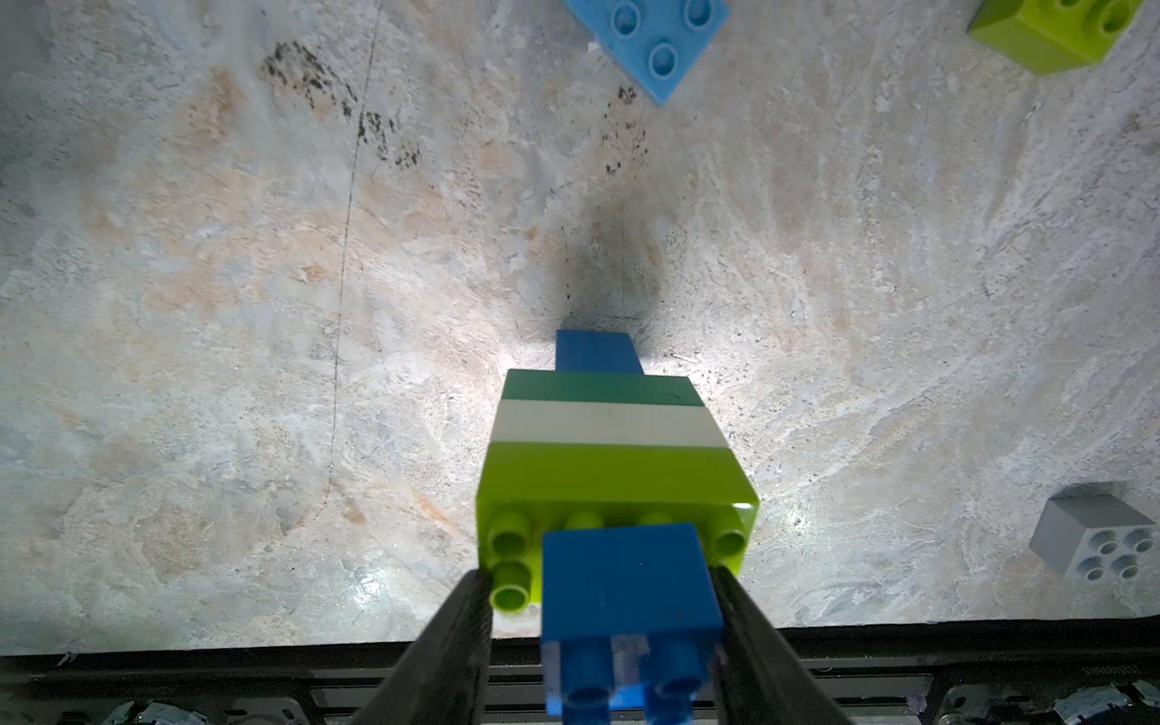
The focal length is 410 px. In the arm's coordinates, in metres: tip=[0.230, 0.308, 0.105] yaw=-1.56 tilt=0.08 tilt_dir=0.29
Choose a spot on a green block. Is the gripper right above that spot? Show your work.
Green block: at (611, 467)
Spot straight below the gripper: (597, 386)
Gap right in the image: about 0.004 m
Gap up in the image: about 0.023 m, after correcting for the viewing angle (in raw pixels, the point is below the landing spot)
Image right, in the arm's axes = (cos(yaw), sin(yaw)) = (cos(-1.56), sin(-1.56)) = (0.011, -1.000)
Image up, in the arm's axes = (-sin(yaw), cos(yaw)) = (1.000, 0.011)
Move = gap right * image right + gap up * image up = 0.004 * (0.011, -1.000) + 0.023 * (1.000, 0.011) = (0.023, -0.004) m
Goal = tip + move = (0.230, 0.308) + (0.023, -0.004) = (0.253, 0.304) m
Distance to move = sqrt(0.023^2 + (-0.004)^2) = 0.023 m
Lined up (within 0.02 m)? 0.023 >= 0.02, so no
